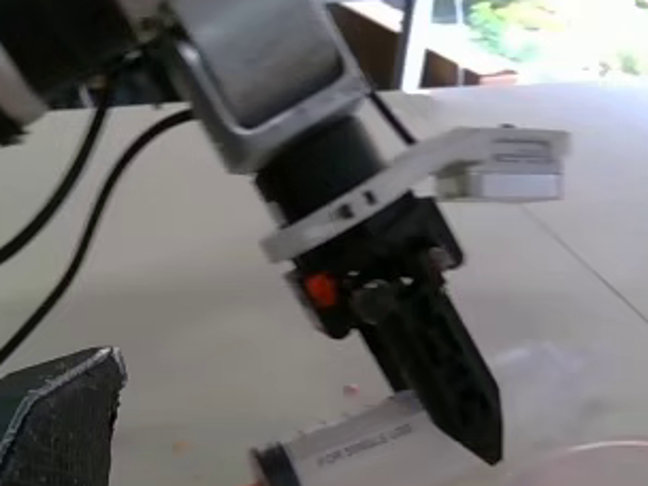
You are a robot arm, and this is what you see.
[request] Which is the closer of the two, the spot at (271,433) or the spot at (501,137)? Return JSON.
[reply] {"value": "spot at (501,137)"}
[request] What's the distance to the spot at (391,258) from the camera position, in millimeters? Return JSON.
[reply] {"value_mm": 280}
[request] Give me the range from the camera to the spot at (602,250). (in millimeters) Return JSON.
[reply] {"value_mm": 554}
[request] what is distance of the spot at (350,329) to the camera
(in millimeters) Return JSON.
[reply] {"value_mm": 291}
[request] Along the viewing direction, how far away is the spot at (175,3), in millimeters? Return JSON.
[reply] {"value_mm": 262}
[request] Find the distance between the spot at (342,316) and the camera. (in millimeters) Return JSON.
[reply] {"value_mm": 287}
